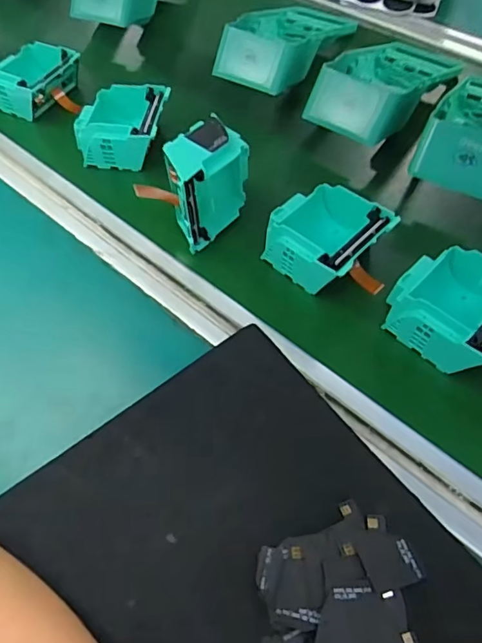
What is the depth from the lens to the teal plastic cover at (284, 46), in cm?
52.7
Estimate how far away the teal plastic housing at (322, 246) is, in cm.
37.0
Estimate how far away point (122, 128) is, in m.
0.443
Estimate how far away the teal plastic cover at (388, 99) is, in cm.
48.1
